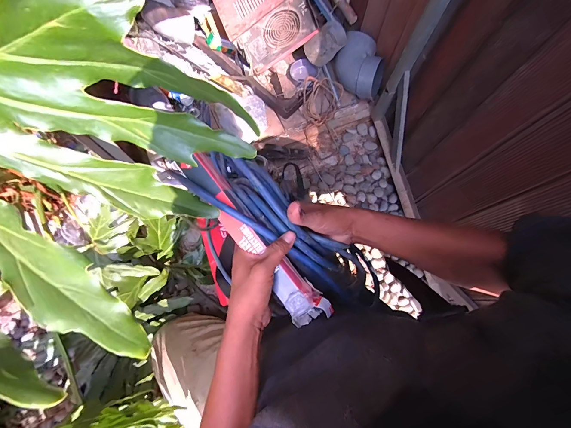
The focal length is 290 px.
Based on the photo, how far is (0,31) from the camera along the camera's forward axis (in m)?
0.189

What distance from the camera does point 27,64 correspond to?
0.211m

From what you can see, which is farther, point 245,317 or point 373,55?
point 373,55

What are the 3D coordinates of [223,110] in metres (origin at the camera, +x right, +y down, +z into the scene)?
(-0.184, -0.308, 0.852)

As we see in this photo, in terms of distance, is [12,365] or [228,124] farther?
[228,124]

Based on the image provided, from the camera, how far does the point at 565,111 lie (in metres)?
0.428

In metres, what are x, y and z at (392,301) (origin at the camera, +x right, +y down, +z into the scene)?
(0.308, 0.251, 0.824)

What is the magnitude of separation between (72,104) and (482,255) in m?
0.462

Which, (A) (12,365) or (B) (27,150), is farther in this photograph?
(B) (27,150)

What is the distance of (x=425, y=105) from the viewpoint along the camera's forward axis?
70.8 centimetres

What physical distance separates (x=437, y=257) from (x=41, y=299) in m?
0.433

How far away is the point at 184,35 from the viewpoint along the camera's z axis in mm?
919

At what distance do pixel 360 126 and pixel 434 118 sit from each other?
0.312 meters

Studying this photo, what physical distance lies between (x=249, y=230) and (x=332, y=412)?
0.761 feet

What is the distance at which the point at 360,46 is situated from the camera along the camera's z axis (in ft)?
2.822

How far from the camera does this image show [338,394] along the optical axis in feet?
0.773

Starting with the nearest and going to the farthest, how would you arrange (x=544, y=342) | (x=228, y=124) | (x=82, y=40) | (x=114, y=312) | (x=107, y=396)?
(x=544, y=342), (x=82, y=40), (x=114, y=312), (x=107, y=396), (x=228, y=124)

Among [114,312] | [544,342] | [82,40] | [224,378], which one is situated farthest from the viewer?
[224,378]

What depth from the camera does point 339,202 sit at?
91.6 cm

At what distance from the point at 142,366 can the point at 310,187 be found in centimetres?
67.4

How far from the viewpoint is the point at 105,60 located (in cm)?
22.1

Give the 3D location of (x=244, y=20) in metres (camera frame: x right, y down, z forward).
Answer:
(-0.112, -0.523, 0.776)

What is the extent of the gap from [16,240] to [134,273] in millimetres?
455
